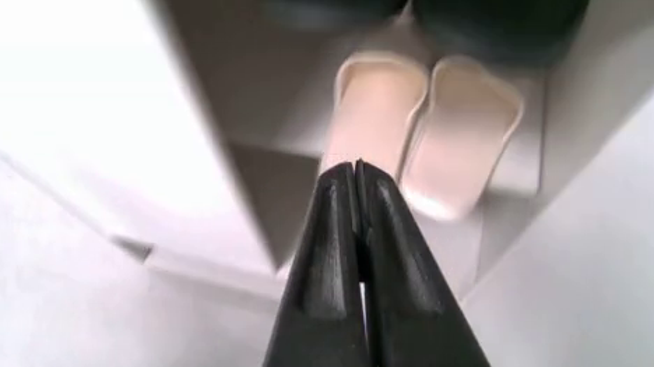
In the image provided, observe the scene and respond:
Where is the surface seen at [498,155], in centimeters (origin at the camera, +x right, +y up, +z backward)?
(14.2, 2.3, -38.3)

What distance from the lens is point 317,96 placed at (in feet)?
1.51

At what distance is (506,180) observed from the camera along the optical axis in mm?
408

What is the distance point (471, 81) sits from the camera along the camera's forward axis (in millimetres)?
392

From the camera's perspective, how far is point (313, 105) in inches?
17.92

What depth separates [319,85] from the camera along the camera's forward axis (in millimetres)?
467

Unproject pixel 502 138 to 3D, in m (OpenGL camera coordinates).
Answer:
(0.146, 0.037, -0.385)

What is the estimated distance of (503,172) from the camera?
0.40m

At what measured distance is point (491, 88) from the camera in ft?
1.28

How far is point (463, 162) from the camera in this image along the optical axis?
0.38 m
